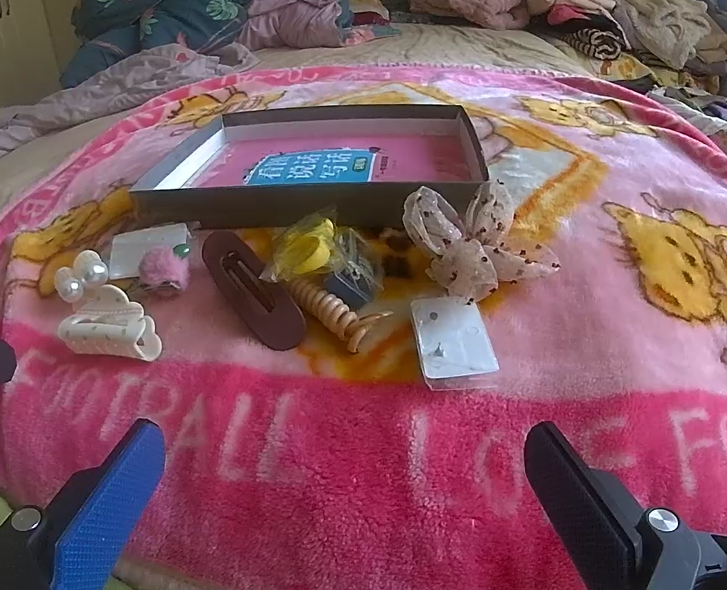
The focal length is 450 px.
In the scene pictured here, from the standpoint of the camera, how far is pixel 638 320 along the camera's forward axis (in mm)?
248

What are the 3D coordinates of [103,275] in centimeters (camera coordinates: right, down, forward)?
(-19.6, -1.6, 29.4)

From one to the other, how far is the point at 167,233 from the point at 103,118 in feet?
2.651

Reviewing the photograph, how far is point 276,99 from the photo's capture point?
667mm

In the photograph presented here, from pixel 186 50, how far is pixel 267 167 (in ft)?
2.936

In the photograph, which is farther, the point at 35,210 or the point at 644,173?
the point at 35,210

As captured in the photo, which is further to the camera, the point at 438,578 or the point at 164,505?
the point at 164,505

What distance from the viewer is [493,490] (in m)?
0.188

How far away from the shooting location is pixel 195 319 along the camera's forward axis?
0.910ft

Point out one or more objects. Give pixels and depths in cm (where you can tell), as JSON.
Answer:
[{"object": "earring card", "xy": [454, 341], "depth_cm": 23.9}, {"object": "coil hair tie", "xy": [339, 316]}, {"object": "dotted bow", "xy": [469, 248], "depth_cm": 25.9}, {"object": "pink fluffy clip", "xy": [164, 269], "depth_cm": 27.5}, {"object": "pearl clip", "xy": [81, 273], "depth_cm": 28.7}, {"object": "shallow dark box", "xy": [278, 201], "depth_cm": 32.8}]

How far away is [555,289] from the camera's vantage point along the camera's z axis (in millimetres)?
275

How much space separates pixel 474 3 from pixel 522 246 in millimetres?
1596

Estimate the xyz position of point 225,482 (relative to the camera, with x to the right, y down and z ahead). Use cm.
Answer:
(-6.8, 9.3, 19.9)

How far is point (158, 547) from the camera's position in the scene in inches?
7.21

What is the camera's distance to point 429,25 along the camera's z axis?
1521 millimetres

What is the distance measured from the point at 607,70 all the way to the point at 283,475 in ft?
5.721

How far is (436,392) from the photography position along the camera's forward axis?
0.225m
